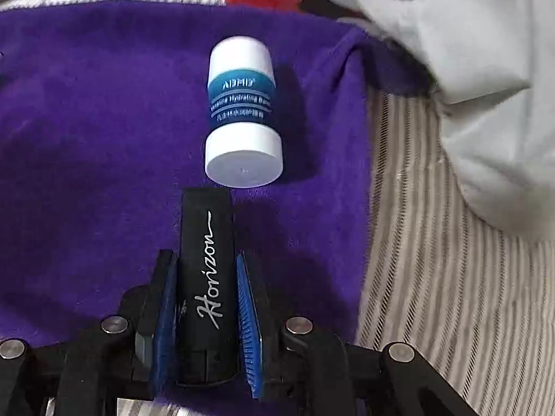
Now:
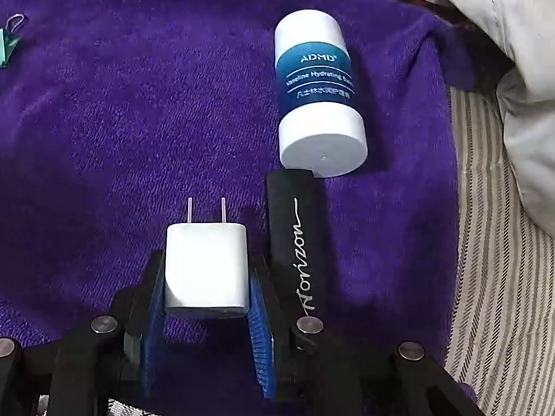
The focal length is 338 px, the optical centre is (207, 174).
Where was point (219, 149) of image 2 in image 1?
[162, 168]
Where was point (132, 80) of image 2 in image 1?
[92, 111]
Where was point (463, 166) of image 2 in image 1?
[398, 169]
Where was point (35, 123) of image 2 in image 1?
[13, 151]
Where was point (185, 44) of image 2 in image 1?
[137, 75]
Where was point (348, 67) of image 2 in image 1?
[270, 87]
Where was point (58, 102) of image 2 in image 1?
[31, 132]
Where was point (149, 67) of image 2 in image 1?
[106, 98]
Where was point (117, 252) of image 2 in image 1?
[79, 257]
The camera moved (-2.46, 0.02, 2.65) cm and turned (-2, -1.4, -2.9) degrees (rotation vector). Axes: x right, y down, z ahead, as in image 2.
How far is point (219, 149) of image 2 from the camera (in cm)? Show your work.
Same point in image 1: (162, 168)
Lens distortion: small
Without the rotation = (162, 168) rotated by (2, 1.4, 2.9) degrees = (171, 154)
Disparity in x = 171 − 219 = -48 px
Pixels from centre = 171 − 207 = -36 px
Depth = (focal length × move right − pixels from centre × move ahead) / disparity = (338 × (-2.46) − (-36) × 2.65) / (-48) = (-831.48 − (-95.4)) / (-48) = -736.08 / (-48) = 15.3 cm
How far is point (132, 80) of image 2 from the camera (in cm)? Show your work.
Same point in image 1: (92, 111)
Lens distortion: too large to triangulate
Estimated depth ≈ 17.4 cm
